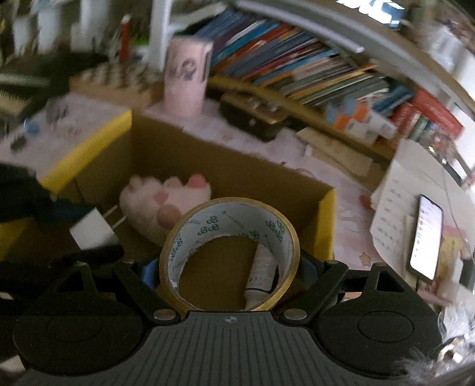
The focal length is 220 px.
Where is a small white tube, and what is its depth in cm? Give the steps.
Location: (261, 273)
Endpoints: (248, 275), (273, 282)
Apparent size = √((273 - 248)² + (282 - 275)²) = 26 px
Real size ≈ 2.7 cm
Distance from the camera = focal length × real size / apparent size = 220 × 2.7 / 26 = 22.8 cm
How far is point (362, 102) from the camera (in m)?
0.446
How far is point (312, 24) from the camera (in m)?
0.359
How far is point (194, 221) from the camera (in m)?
0.135
